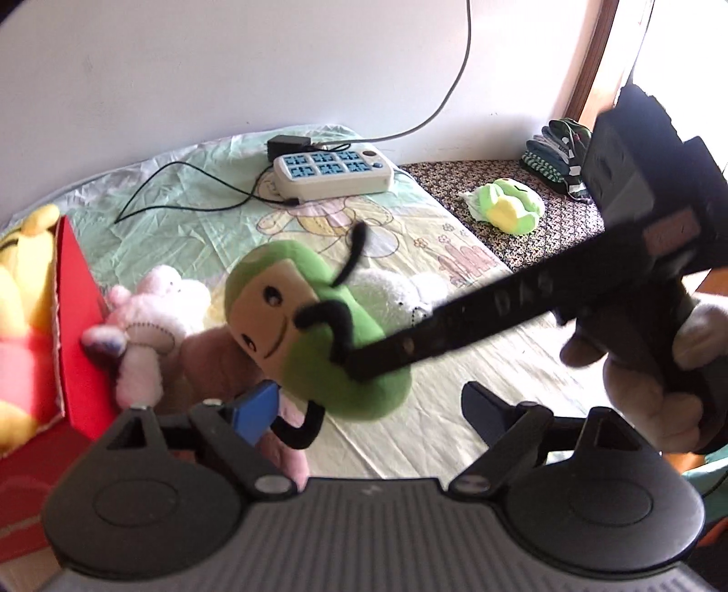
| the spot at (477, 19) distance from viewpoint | 0.585 m |
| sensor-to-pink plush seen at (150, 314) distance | 0.200 m |
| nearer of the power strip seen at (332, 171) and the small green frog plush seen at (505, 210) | The power strip |
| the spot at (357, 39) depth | 0.523 m |
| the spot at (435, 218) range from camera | 0.457 m |
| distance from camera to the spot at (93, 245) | 0.324 m |
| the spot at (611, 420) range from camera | 0.077 m |
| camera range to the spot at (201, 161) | 0.468 m |
